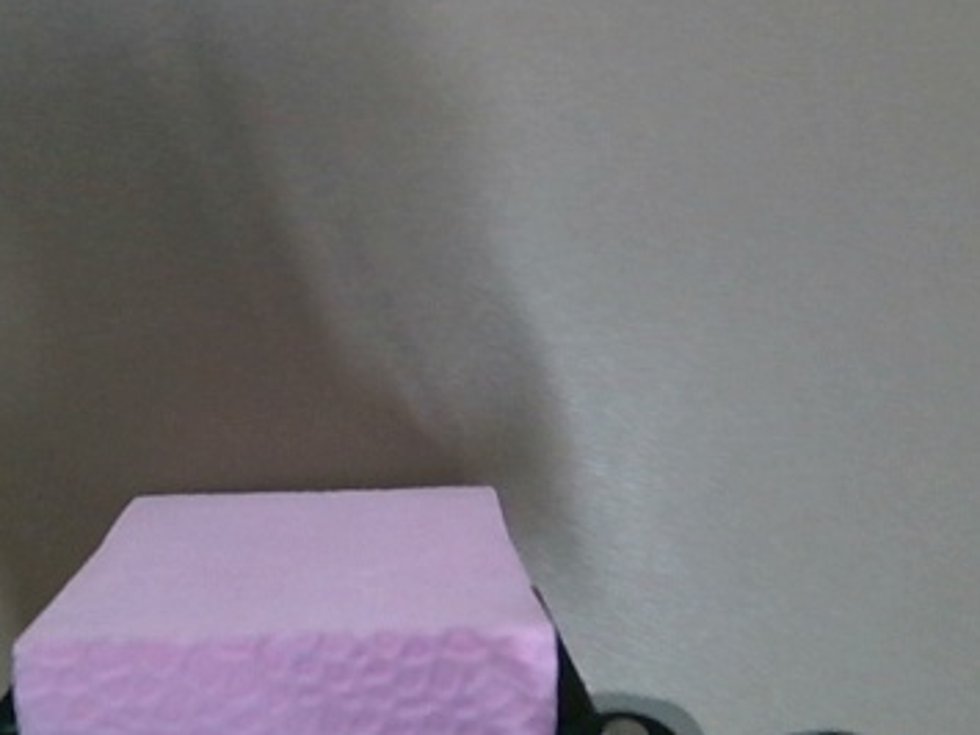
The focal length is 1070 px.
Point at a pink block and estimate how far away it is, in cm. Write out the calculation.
Position in the image: (285, 692)
Endpoints: (15, 693), (553, 693)
Span in pixels = 553 - 15 = 538 px
Real span: about 5.7 cm
Distance = focal length * real span / span in pixels = 1070 * 5.7 / 538 = 11.3 cm
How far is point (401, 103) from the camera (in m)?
0.18
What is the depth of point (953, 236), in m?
0.18
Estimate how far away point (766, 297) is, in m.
0.18
